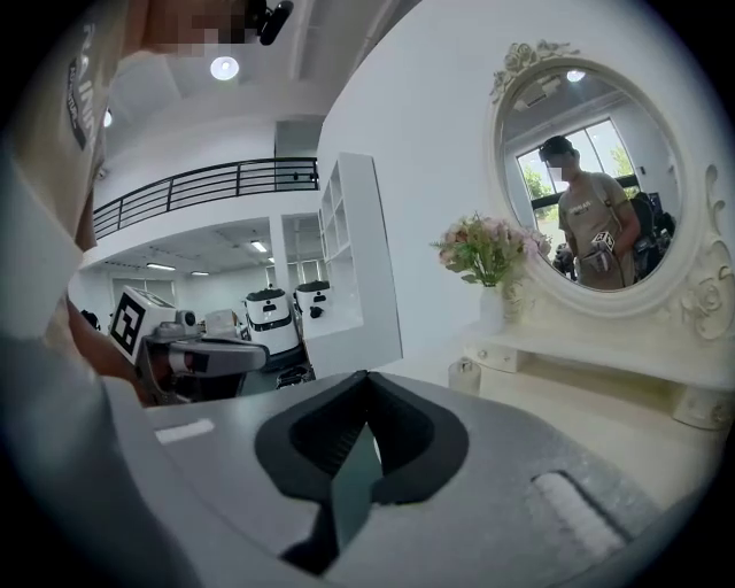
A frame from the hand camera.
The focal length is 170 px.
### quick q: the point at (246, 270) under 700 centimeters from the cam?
Yes

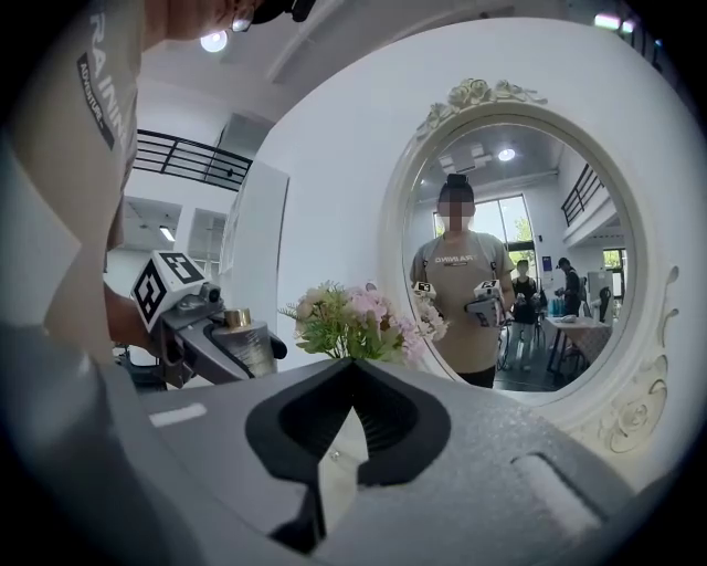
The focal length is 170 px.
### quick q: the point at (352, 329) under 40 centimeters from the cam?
Yes

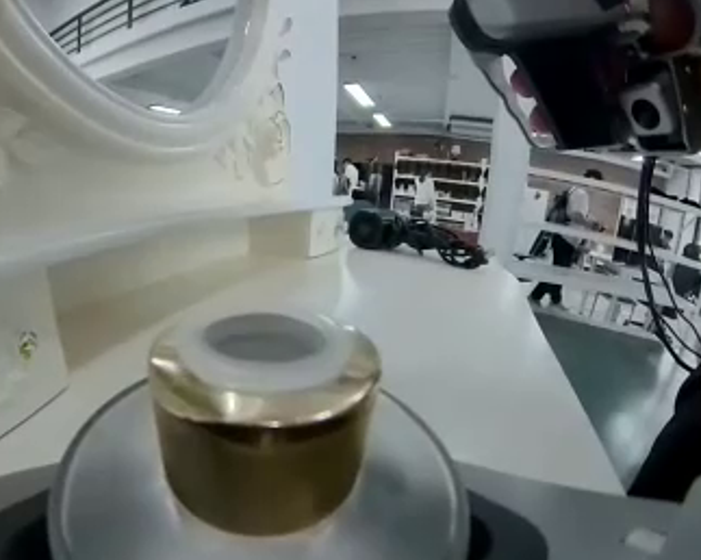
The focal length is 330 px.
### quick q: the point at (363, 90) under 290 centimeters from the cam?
No

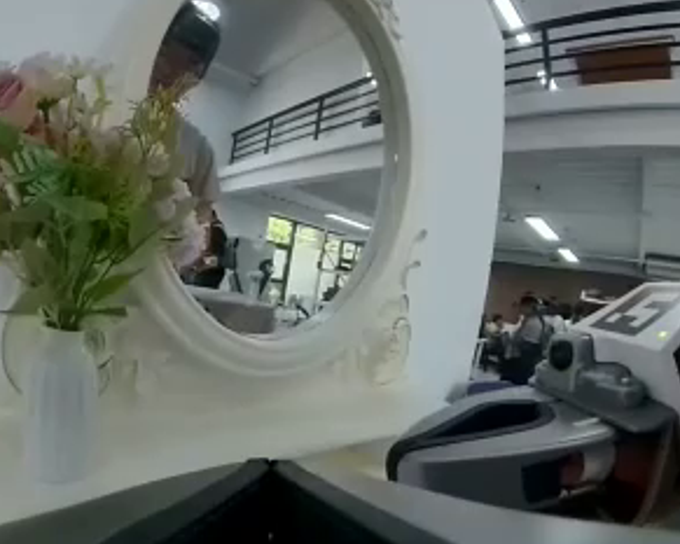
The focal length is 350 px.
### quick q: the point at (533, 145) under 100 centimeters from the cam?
No

